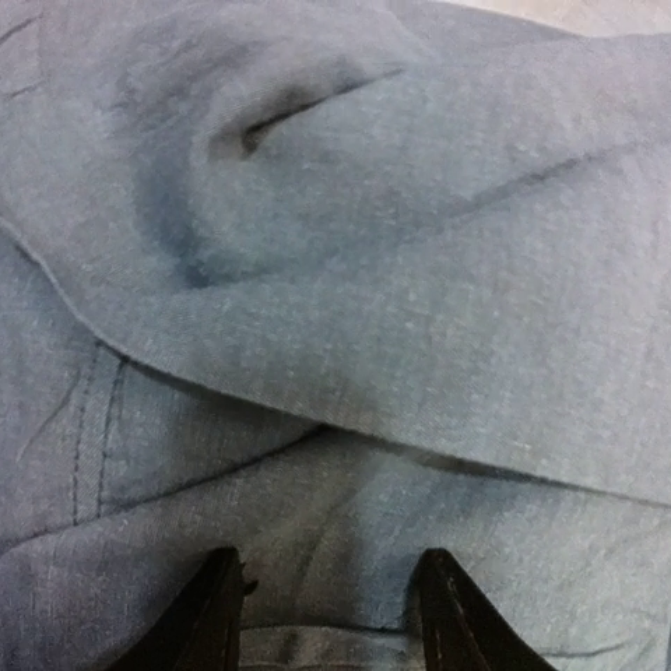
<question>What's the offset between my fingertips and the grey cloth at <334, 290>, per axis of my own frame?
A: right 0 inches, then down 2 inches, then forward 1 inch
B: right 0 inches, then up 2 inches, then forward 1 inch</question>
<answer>B</answer>
